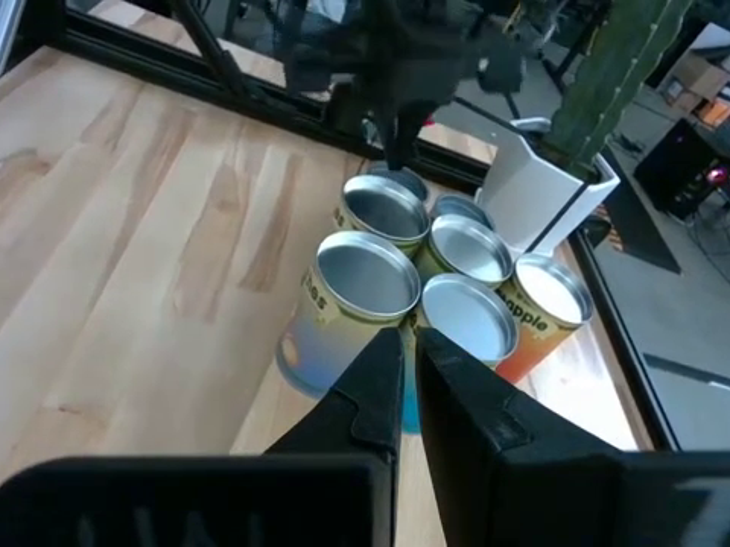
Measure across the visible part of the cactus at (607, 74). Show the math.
Real span ≈ 6.1 cm
Edge pixels: (583, 61), (638, 90)
Apparent span = √((638 − 583)² + (90 − 61)²) = 62 px
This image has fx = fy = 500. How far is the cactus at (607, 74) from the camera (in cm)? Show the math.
Depth = focal length × real span / apparent span = 500 × 6.1 / 62 = 49.2 cm
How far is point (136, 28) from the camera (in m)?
0.644
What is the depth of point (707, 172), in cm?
309.7
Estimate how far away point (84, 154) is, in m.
0.467
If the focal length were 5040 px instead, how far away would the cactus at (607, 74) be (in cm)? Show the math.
Depth = focal length × real span / apparent span = 5040 × 6.1 / 62 = 495.9 cm
